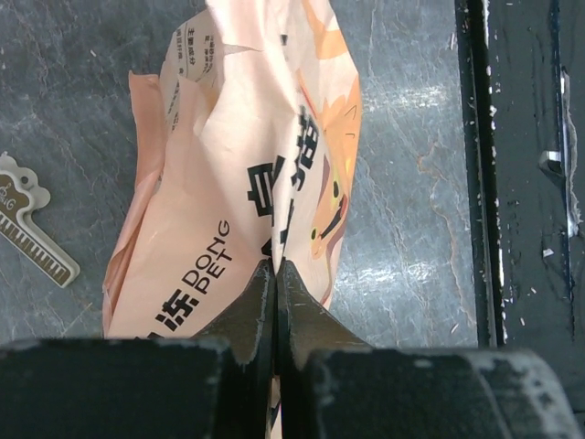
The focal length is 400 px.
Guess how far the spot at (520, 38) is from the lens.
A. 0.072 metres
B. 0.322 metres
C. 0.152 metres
B

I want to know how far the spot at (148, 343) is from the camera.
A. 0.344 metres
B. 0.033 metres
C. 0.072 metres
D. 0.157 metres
B

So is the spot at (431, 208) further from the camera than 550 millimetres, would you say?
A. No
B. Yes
A

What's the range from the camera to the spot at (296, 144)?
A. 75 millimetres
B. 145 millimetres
B

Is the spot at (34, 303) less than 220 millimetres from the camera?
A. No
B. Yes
A

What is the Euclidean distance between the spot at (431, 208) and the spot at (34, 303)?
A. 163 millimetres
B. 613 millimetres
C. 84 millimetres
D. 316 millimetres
D

